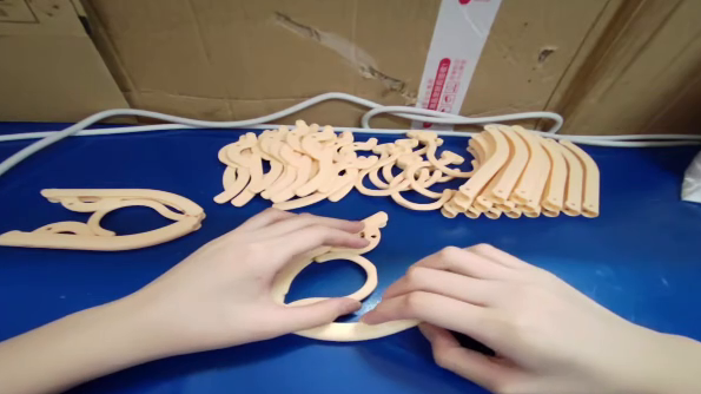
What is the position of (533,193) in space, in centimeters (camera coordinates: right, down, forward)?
(13.7, -0.2, 29.3)

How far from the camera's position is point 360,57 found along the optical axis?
36.1 centimetres

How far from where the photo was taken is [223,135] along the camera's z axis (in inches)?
14.82

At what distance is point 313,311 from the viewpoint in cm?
19.4

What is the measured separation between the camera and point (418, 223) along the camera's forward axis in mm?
289

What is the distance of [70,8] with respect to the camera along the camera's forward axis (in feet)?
1.00

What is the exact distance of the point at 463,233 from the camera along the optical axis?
0.29 m

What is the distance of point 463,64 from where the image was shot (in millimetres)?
367

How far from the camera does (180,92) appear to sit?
38.7 cm

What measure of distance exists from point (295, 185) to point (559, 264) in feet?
0.68

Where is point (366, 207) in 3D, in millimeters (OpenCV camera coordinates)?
(12, 13, 303)

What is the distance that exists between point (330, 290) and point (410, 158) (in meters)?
0.17

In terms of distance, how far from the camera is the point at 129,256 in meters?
0.25

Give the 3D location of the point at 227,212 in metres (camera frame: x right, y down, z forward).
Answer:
(-0.094, 0.018, 0.287)
